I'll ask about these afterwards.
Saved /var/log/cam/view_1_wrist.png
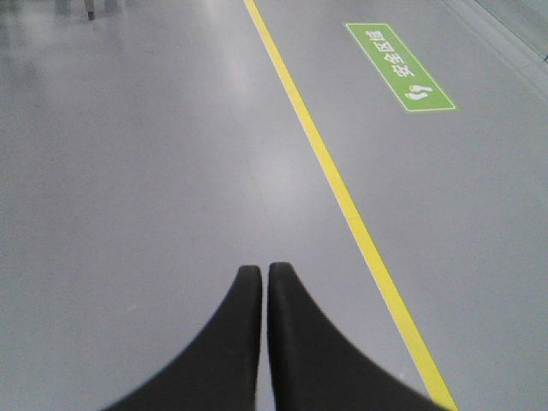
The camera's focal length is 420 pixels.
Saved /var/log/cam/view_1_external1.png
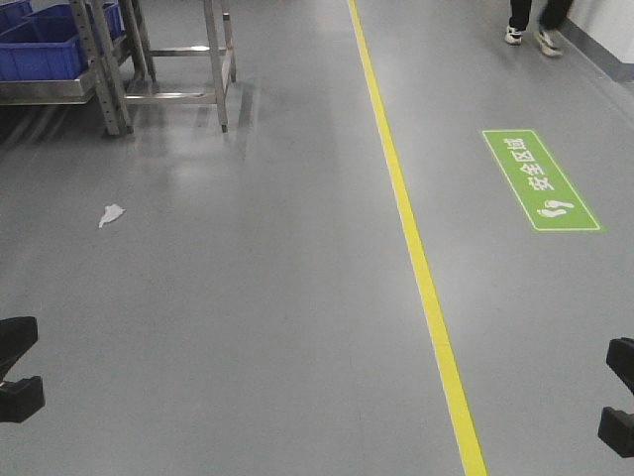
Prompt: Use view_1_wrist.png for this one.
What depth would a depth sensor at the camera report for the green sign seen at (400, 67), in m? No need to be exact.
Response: 2.2 metres

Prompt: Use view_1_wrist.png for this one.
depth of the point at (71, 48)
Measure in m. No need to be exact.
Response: 1.9 metres

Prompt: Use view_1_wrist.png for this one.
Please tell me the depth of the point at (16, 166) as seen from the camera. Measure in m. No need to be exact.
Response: 1.4 metres

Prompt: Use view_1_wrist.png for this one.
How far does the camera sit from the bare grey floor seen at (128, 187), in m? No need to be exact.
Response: 1.4 metres

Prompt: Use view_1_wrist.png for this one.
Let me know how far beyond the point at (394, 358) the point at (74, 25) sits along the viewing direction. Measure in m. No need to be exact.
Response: 0.9 metres

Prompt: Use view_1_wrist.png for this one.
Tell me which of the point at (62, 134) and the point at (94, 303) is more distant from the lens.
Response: the point at (62, 134)

